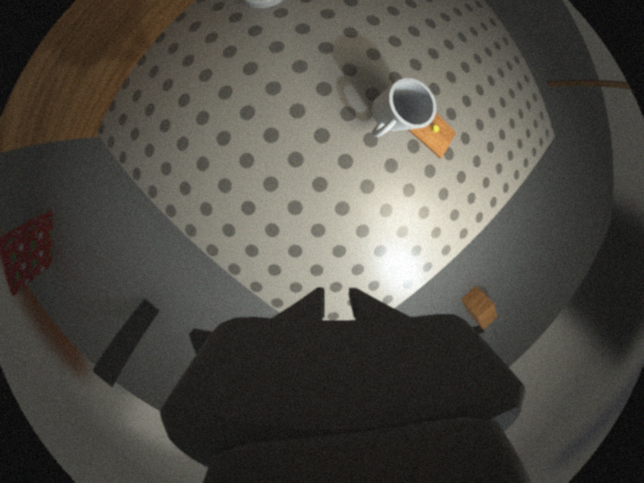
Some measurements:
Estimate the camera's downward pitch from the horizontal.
66°.
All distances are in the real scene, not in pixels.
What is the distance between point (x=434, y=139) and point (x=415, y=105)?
8 cm.
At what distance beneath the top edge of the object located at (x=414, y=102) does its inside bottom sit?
8 cm.
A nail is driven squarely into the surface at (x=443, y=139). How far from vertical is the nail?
0°.
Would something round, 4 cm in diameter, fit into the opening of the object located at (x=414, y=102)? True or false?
True.
